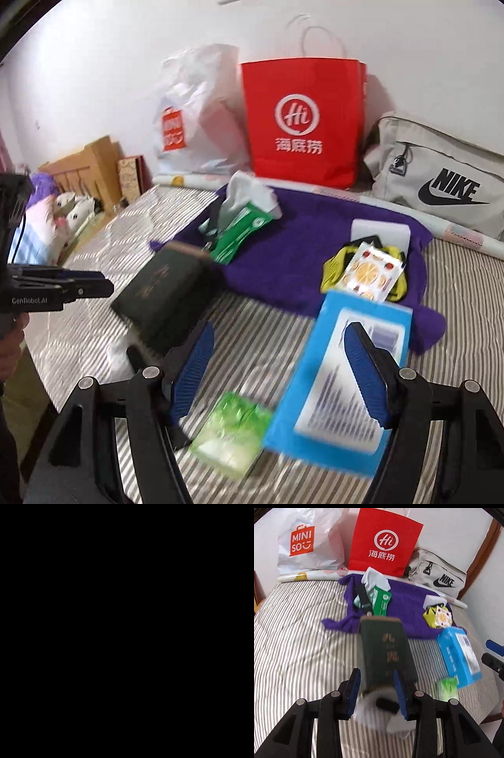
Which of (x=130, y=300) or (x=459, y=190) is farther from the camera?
(x=459, y=190)

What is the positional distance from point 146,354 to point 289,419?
0.178 metres

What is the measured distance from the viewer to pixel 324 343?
17.7 cm

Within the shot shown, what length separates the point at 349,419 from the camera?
0.414 feet

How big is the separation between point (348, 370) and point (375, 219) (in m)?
0.270

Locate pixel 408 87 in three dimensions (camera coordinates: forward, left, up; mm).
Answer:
(328, -310, 353)

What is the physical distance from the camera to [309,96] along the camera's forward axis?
356 millimetres

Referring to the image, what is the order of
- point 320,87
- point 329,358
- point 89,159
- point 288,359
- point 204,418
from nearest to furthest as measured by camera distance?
point 329,358
point 204,418
point 288,359
point 320,87
point 89,159

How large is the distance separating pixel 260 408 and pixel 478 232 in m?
0.447

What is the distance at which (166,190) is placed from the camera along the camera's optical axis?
1.854 ft

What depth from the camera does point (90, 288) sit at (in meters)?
0.184

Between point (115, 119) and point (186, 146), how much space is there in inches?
23.22

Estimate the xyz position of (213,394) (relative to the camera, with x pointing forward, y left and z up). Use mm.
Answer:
(208, 43, -143)

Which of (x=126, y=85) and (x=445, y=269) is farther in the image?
(x=126, y=85)

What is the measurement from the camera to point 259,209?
379 mm

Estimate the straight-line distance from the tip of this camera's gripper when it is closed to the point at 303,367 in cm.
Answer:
6.5

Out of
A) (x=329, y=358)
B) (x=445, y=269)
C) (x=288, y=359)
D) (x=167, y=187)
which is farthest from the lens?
(x=167, y=187)

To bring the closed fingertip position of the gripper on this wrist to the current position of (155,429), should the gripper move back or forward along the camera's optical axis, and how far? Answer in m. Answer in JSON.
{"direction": "back", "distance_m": 0.077}

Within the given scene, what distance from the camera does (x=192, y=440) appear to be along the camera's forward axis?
17.3 cm

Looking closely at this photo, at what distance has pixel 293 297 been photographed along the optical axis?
0.821 ft

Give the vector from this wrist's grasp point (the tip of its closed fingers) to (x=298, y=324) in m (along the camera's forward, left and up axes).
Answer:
(0.132, -0.036, -0.040)

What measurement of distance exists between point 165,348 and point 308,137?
1.376ft

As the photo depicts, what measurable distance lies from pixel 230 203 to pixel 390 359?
1.115 ft

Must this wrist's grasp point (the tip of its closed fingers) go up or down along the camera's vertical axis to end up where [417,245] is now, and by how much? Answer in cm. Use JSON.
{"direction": "up", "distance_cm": 5.4}

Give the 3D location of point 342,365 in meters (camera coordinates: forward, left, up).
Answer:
(0.159, -0.068, -0.087)

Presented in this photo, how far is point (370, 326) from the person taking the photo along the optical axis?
0.178 meters

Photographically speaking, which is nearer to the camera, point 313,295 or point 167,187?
point 313,295
